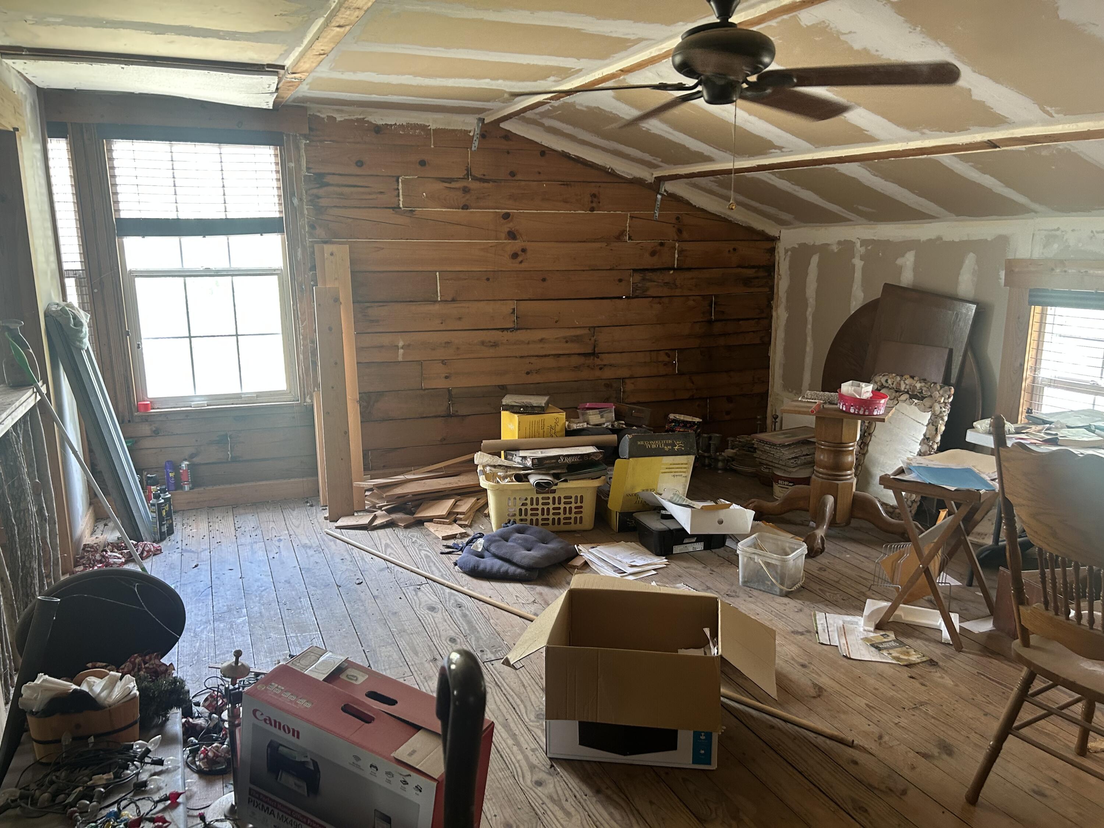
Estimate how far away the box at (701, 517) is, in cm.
423.8
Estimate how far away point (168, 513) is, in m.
4.332
